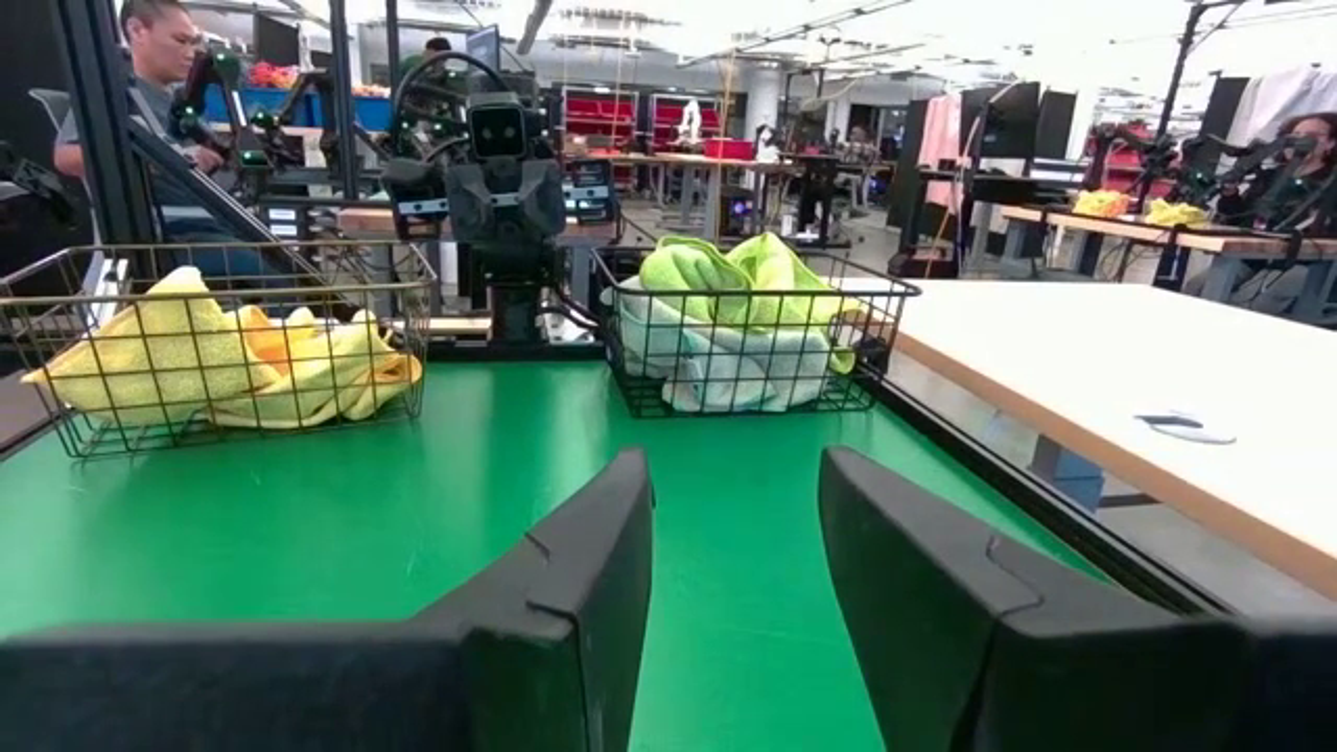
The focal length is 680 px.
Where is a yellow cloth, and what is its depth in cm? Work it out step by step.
Position in the image: (163, 362)
Edges: (96, 416), (235, 318)
Span in the image = sqrt((235 - 96)^2 + (416 - 318)^2) = 170 px
Real span ≈ 11.5 cm
Distance from the camera = focal length * real span / span in the image = 680 * 11.5 / 170 = 46.0 cm
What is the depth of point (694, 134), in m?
4.701
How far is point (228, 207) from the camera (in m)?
0.653
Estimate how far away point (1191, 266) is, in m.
3.072
